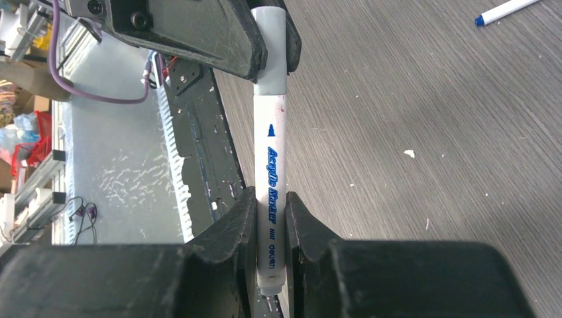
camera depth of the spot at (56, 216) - 69 centimetres
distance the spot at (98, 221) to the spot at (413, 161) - 58 centimetres
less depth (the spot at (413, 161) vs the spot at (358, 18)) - the spot at (413, 161)
